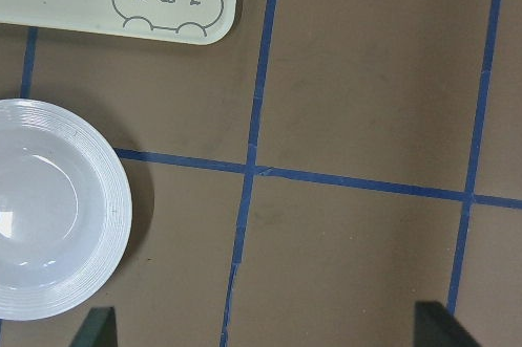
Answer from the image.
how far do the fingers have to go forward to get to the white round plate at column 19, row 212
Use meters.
0.344 meters
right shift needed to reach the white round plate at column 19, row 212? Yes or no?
no
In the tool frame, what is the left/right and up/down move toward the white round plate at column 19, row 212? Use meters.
0.228 meters to the left, 0.057 meters down
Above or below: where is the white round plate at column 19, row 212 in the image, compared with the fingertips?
above
